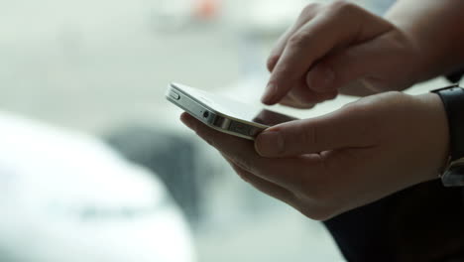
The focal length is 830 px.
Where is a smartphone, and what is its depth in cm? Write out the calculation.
Position in the image: (224, 111)
Edge pixels: (166, 94), (295, 119)
Span in pixels = √((295 - 166)² + (119 - 94)²) = 131 px
Physical span ≈ 8.7 cm
Depth = focal length · physical span / span in pixels = 830 · 8.7 / 131 = 55.1 cm
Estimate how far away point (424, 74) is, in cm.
71.7
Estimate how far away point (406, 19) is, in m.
0.721
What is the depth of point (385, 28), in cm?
69.6
